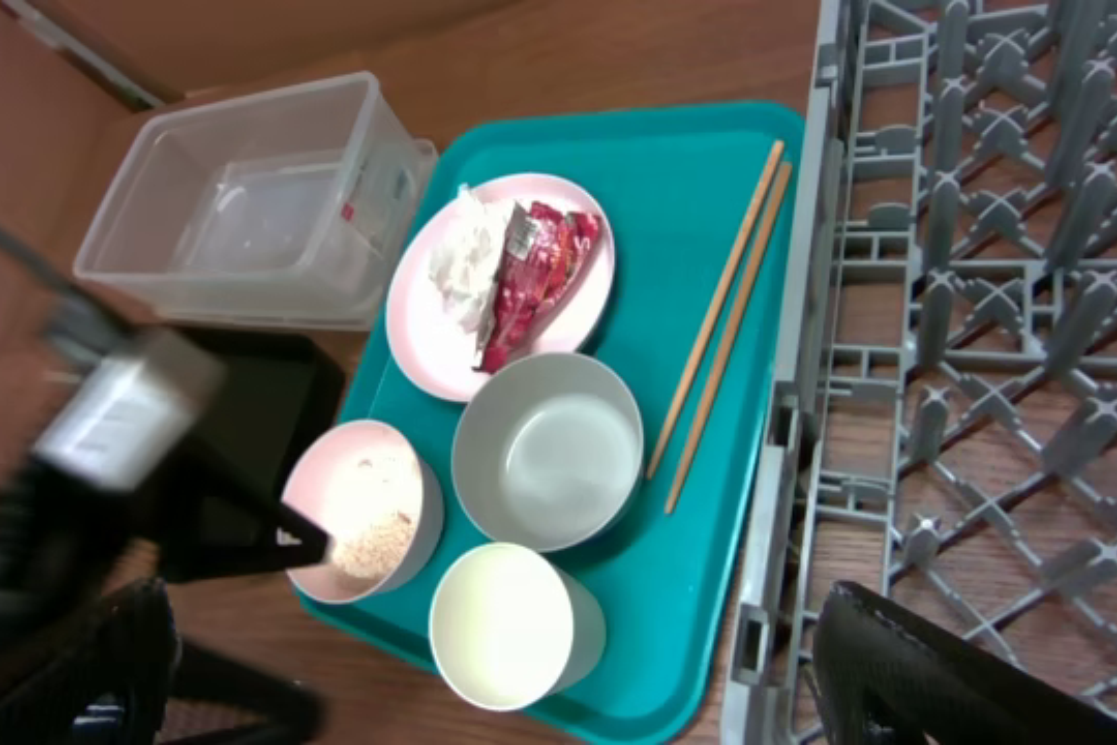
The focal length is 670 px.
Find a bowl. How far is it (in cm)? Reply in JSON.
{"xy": [547, 443], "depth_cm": 43.5}
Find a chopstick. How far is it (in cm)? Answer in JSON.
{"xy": [702, 414], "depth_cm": 39.5}
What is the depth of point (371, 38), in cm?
72.8
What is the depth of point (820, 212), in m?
0.322
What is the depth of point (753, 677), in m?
0.259
